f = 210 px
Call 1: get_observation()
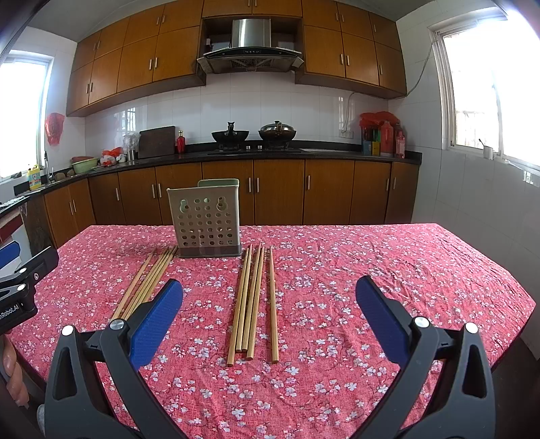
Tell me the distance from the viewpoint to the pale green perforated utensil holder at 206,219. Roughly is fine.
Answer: ~376 mm.
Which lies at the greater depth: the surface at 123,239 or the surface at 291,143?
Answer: The surface at 291,143.
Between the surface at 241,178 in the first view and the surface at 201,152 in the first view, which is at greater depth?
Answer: The surface at 201,152 in the first view.
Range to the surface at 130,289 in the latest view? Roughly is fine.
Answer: ~283 mm.
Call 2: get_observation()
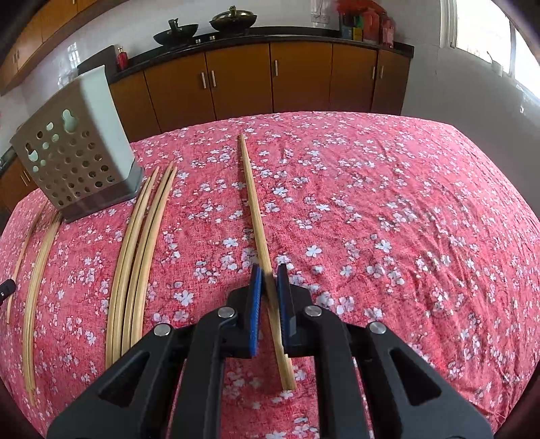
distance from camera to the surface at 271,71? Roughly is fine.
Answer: ~1048 mm.
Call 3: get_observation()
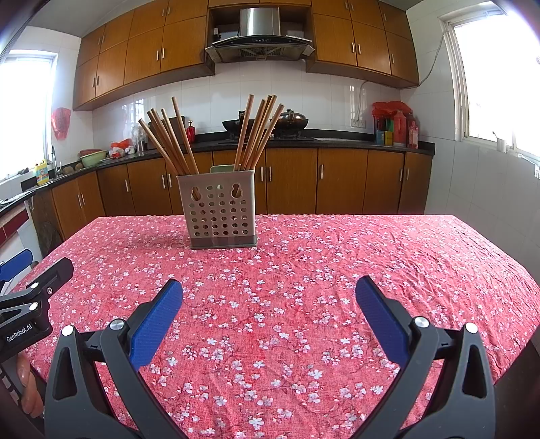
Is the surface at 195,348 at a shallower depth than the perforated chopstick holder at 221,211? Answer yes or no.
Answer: Yes.
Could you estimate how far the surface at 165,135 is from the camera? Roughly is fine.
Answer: ~282 mm.
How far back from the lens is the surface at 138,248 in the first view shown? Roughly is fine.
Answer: ~425 mm.
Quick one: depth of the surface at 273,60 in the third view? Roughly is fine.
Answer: ~1612 mm.
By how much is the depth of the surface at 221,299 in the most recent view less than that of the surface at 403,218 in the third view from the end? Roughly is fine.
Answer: 1505 mm.
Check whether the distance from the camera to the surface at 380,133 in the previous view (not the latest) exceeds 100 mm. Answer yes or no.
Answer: Yes.
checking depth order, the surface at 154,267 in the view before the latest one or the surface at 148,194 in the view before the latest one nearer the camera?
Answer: The surface at 154,267 in the view before the latest one.
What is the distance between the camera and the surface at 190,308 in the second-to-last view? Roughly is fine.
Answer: ~118 mm.
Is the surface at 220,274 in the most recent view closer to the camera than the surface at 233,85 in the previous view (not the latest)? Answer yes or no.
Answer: Yes.
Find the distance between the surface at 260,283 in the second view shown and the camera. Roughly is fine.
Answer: ~108 mm.
